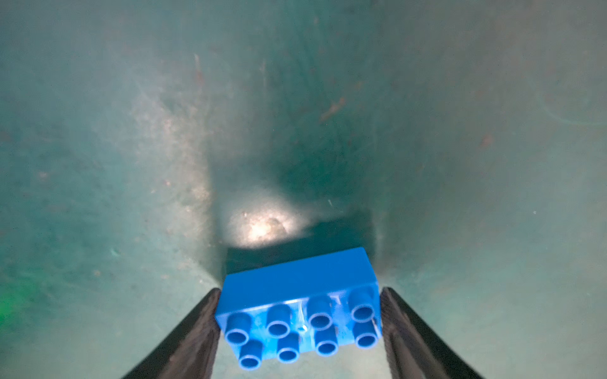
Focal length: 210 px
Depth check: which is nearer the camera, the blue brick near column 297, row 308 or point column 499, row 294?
The blue brick near column 297, row 308, it seems.
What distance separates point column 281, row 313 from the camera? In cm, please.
It's roughly 7.4 cm from the lens.
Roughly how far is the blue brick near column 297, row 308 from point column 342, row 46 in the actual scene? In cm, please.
Roughly 8.3 cm.
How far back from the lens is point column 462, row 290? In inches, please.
I'd estimate 4.2 in.
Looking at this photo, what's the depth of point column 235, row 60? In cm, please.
Its depth is about 6.5 cm.
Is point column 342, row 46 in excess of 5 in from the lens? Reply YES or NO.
NO
